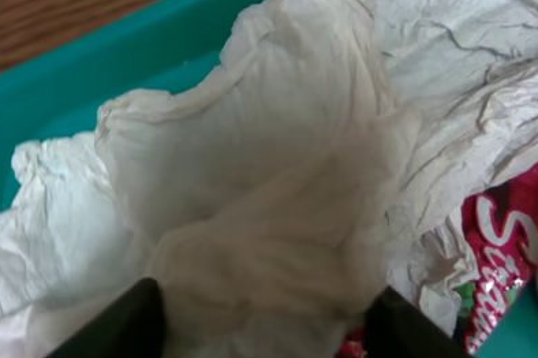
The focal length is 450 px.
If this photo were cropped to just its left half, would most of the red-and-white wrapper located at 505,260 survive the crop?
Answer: no
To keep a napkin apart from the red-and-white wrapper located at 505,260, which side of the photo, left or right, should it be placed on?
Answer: left
